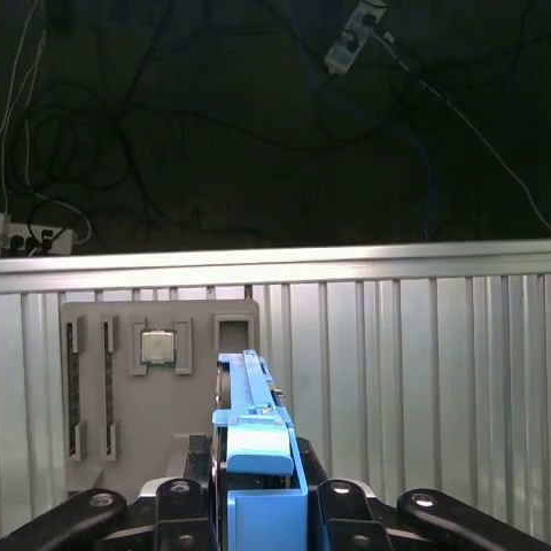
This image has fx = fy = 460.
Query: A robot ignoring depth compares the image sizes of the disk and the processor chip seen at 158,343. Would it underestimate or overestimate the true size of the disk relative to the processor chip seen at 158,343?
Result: Overestimate
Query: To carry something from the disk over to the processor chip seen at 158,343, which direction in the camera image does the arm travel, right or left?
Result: Left
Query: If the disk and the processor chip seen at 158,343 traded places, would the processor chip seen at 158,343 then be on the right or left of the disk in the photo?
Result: Right
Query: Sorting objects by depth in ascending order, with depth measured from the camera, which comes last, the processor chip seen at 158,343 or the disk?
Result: The processor chip
